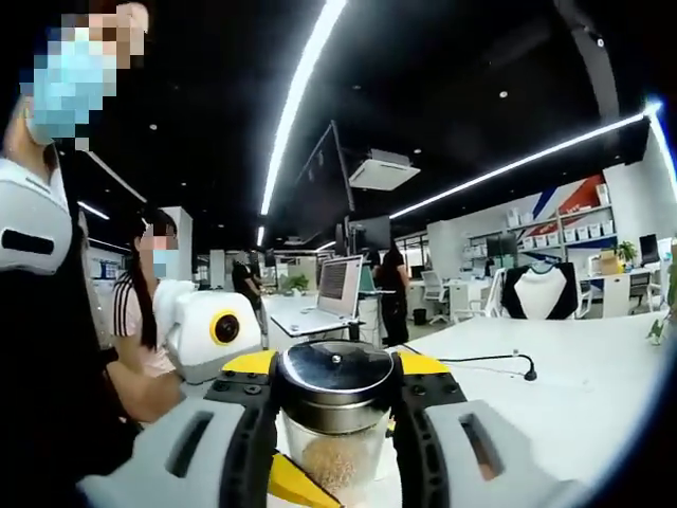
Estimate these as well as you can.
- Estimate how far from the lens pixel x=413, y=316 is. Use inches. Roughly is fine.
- I'd estimate 152 inches.
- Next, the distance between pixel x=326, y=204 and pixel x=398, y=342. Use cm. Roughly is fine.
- Estimated: 194 centimeters.
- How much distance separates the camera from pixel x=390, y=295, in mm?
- Approximately 2217 millimeters.
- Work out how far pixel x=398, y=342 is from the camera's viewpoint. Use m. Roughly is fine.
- Depth: 2.23 meters.
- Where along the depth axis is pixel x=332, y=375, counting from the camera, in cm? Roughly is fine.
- Somewhere near 8 centimeters.
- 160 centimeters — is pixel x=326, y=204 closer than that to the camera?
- Yes.
